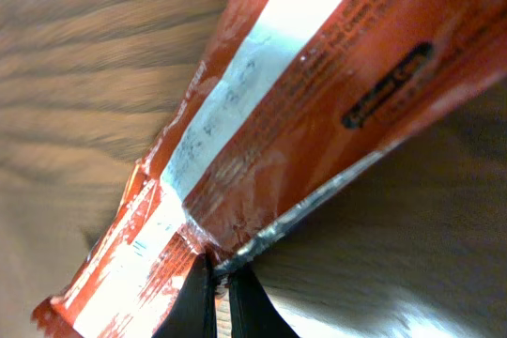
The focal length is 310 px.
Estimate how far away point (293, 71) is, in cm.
7.0
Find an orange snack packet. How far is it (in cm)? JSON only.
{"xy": [330, 75], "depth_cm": 6.7}
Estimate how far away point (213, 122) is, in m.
0.083
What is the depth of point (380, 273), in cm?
7.7
